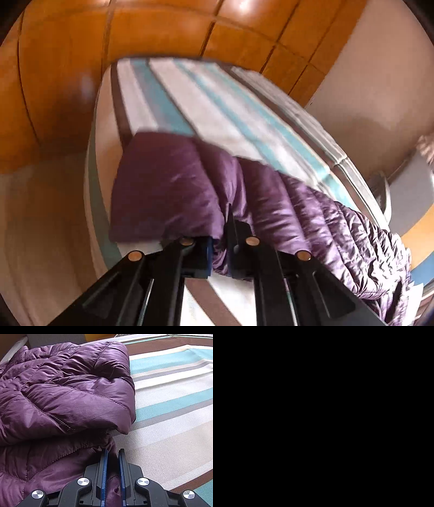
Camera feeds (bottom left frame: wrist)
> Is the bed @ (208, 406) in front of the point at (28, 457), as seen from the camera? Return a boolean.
false
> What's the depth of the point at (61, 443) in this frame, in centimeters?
approx. 10.7 centimeters
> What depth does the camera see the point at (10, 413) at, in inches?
approx. 4.6 inches
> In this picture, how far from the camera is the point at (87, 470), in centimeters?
approx. 8.9 centimeters
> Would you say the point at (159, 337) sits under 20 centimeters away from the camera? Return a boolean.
false
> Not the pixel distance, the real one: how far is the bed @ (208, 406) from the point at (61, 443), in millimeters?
approx. 156 millimeters
